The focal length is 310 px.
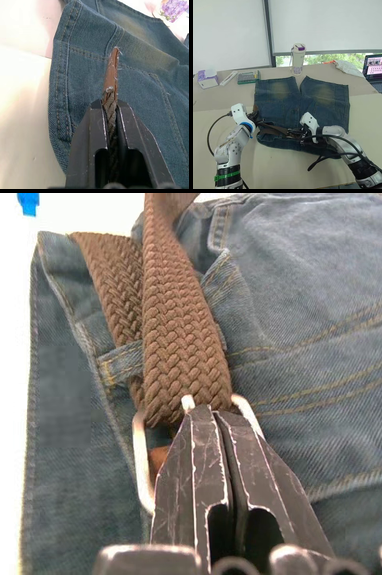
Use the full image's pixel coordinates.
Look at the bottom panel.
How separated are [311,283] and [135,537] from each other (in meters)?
0.149

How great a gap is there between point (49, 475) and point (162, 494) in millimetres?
83

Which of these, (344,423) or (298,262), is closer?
(344,423)

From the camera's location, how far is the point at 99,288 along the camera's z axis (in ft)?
0.439

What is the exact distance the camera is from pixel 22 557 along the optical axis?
0.111 meters

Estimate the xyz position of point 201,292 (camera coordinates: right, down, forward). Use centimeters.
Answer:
(0.4, -3.8, 13.2)

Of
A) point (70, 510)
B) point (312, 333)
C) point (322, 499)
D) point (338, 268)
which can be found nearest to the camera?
point (322, 499)

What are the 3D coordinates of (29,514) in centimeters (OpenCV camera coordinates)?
(-6.2, 5.0, 11.9)

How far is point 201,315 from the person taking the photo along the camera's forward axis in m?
0.121

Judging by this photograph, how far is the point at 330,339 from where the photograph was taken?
139mm

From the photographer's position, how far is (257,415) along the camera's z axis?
11.5cm

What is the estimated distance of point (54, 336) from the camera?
0.175 metres

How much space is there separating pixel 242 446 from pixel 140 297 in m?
0.087

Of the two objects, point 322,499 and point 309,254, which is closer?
point 322,499

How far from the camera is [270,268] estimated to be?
177mm

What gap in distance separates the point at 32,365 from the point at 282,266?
14.7 centimetres

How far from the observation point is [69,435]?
0.136 m
